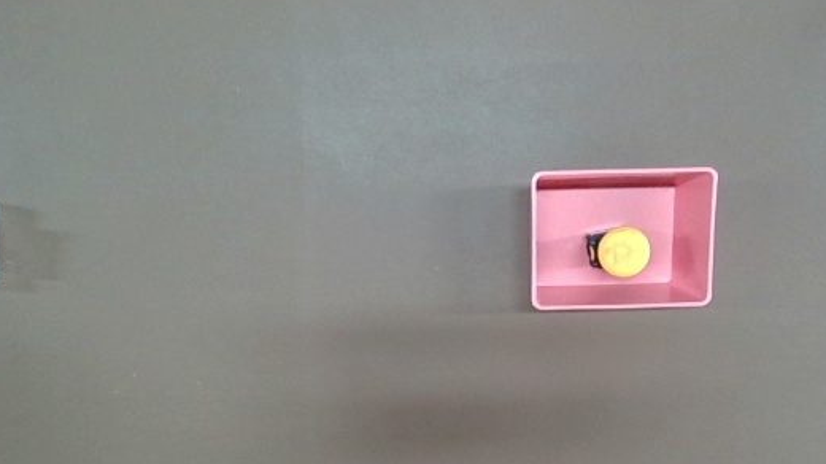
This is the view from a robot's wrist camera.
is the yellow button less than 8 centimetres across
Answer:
yes
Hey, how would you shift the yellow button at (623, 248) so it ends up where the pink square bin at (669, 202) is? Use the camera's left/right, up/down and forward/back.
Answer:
right: 6.2 centimetres; up: 4.9 centimetres; forward: 7.1 centimetres
